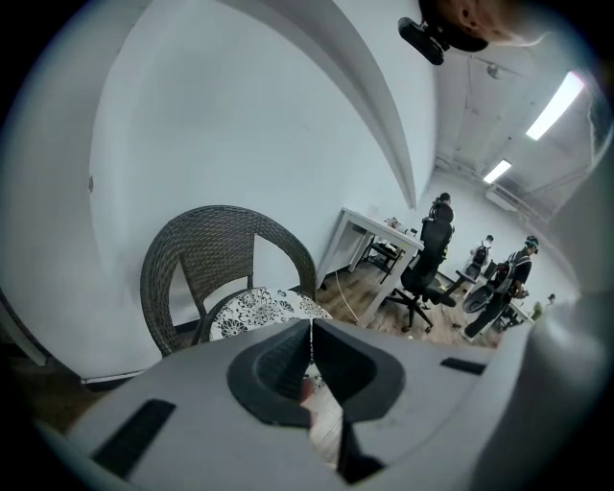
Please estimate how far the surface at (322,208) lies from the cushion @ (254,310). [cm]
66.8cm

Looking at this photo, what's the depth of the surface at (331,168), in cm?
73.5cm

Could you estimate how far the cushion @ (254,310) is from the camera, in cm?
44.5cm

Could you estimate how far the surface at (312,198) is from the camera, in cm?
75.5cm

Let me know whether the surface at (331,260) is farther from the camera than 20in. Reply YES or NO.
YES

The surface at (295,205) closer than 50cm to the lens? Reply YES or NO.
NO

